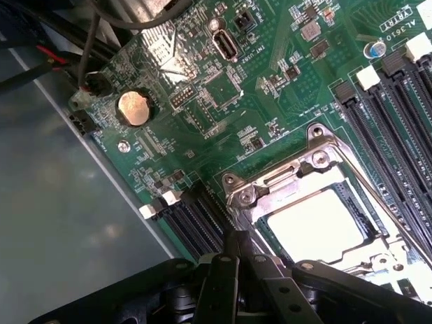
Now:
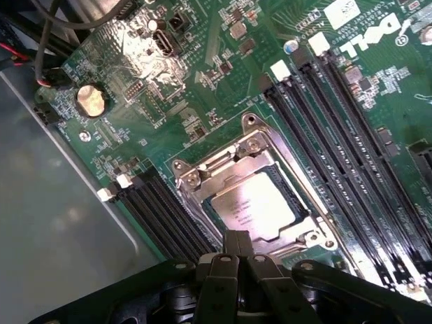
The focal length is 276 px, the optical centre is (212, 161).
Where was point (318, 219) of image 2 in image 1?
[387, 240]
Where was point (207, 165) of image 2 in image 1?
[265, 180]
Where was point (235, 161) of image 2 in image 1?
[299, 176]
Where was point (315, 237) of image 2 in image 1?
[384, 261]
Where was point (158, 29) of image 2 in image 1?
[221, 29]
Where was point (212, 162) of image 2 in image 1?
[272, 177]
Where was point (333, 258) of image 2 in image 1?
[400, 282]
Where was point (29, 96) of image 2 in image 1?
[62, 103]
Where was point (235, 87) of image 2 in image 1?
[302, 95]
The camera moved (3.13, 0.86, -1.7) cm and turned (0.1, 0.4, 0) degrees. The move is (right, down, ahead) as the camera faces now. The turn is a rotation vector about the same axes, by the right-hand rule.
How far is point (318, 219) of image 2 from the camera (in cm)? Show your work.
Same point in image 1: (387, 240)
Lens distortion: small
With the camera's turn undone = (387, 240) rotated by (-0.1, -0.4, 0) degrees = (384, 240)
Shift in x = 384 − 318 = 66 px
Pixels from centre = 384 − 212 = 172 px
Depth = (focal length × move right − pixels from centre × move ahead) / shift = (276 × 3.13 − 172 × (-1.7)) / 66 = (863.88 − (-292.4)) / 66 = 1156.28 / 66 = 17.5 cm
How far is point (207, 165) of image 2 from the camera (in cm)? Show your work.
Same point in image 1: (265, 180)
Lens distortion: small
With the camera's turn undone = (265, 180) rotated by (-0.1, -0.4, 0) degrees = (263, 180)
Shift in x = 263 − 207 = 56 px
Pixels from centre = 263 − 212 = 51 px
Depth = (focal length × move right − pixels from centre × move ahead) / shift = (276 × 3.13 − 51 × (-1.7)) / 56 = (863.88 − (-86.7)) / 56 = 950.58 / 56 = 17.0 cm
